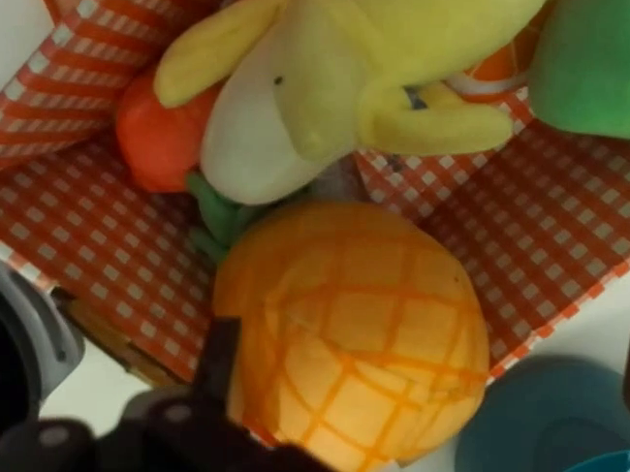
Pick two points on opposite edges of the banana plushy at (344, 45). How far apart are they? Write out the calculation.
Actual size: about 11.5 cm
Edges: (159, 69), (527, 22)
Apparent size = sqrt((527 - 159)^2 + (69 - 22)^2) = 371 px
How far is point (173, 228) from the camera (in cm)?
28.8
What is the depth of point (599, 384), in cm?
33.7
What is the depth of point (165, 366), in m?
0.239
